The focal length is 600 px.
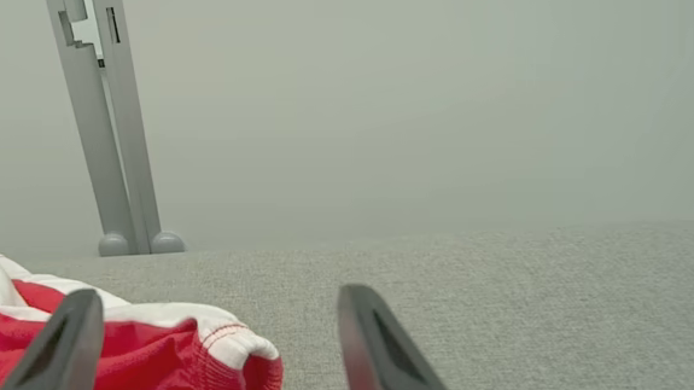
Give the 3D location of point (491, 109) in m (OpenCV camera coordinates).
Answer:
(0.143, -0.085, 0.677)

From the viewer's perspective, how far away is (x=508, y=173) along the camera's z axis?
0.71m

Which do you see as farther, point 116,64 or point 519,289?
point 116,64

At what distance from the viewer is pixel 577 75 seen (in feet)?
2.21

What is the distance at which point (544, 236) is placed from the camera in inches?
16.79

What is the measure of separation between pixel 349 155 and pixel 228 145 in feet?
0.43

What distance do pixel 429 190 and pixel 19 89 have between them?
468 millimetres

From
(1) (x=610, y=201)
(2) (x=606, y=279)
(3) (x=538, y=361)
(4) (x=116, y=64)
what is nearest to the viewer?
(3) (x=538, y=361)

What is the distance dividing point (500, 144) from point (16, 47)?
0.53m

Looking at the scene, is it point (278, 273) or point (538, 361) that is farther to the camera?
point (278, 273)

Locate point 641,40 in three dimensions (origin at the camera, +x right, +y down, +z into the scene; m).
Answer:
(0.273, -0.145, 0.667)

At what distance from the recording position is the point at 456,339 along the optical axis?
315 mm

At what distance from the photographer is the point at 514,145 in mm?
697

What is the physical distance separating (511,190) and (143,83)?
0.42 m

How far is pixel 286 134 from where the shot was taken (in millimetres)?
662

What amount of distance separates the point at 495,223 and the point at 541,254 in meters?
0.33

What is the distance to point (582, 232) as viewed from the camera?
1.413ft

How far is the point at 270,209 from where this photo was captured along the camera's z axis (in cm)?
69.7

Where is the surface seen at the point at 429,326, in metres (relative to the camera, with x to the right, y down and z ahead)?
(0.042, 0.069, 0.324)

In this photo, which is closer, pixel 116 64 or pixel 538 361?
pixel 538 361

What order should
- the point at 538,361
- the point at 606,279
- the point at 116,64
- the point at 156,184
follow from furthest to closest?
1. the point at 156,184
2. the point at 116,64
3. the point at 606,279
4. the point at 538,361

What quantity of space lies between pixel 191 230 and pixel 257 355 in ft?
1.71

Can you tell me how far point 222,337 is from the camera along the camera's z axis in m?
0.20
